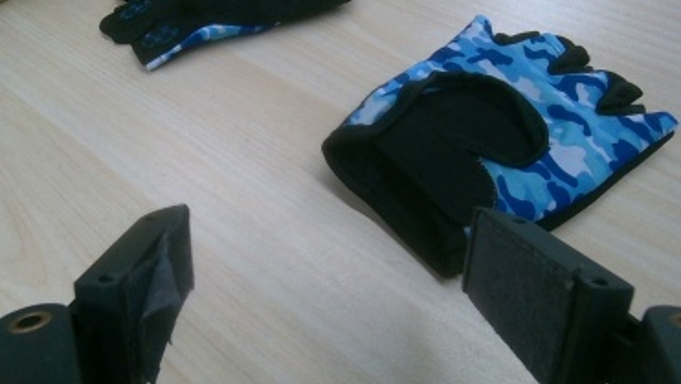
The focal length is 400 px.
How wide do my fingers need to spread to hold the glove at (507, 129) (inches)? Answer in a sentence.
To grasp the glove at (507, 129), the gripper must open about 3.3in.

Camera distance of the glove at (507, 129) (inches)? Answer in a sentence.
The depth of the glove at (507, 129) is 5.8in.

